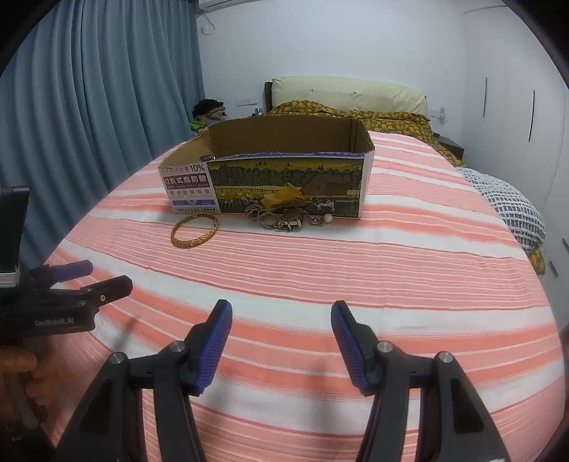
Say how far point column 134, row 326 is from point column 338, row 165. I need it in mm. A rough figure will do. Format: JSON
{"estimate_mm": 272}

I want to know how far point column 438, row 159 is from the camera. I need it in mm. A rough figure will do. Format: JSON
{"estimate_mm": 435}

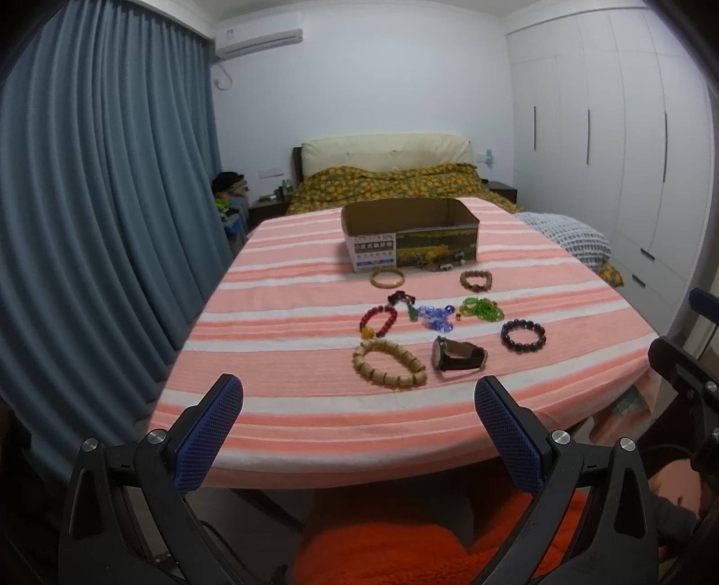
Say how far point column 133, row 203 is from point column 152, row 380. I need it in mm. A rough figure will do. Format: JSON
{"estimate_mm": 997}

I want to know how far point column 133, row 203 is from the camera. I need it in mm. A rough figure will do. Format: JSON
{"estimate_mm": 1097}

